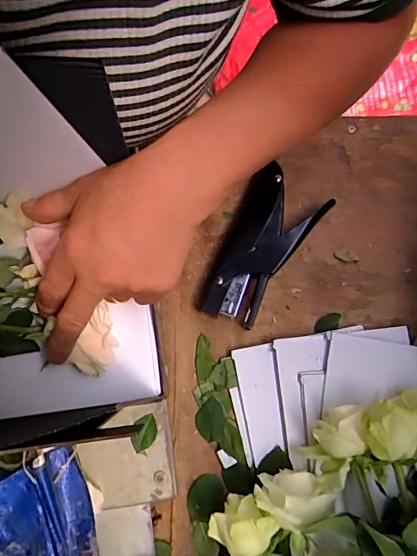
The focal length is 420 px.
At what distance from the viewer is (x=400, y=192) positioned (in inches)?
16.89

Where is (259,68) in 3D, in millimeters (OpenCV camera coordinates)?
(36, -146, 294)

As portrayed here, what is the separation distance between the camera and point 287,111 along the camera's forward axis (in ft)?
0.941

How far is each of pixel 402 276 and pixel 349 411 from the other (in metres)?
0.151

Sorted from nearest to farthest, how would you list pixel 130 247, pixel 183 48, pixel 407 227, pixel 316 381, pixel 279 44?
pixel 183 48 < pixel 130 247 < pixel 279 44 < pixel 316 381 < pixel 407 227

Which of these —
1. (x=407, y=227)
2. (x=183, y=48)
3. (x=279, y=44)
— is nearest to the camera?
(x=183, y=48)

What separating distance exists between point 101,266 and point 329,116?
0.653 ft

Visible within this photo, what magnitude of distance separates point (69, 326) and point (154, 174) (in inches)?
4.26

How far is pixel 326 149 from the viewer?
1.441 ft

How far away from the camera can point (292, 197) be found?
412 mm

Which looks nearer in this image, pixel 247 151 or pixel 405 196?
pixel 247 151

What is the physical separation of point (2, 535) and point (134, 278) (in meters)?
0.214

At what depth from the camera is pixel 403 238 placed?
0.428 metres

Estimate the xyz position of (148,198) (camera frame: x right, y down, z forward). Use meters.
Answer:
(-0.036, -0.047, 0.251)

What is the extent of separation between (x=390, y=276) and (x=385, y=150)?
0.133 m

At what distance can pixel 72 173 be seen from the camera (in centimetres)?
28.1

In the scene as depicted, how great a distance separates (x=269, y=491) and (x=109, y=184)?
0.255m

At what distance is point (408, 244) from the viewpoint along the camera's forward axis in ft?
1.404

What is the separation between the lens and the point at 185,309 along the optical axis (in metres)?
0.393

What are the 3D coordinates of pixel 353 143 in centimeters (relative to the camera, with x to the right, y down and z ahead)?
(15.0, -13.9, 43.6)

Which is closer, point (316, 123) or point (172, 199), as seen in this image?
point (172, 199)

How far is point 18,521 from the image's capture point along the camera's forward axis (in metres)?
0.302

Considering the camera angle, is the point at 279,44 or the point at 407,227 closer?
the point at 279,44
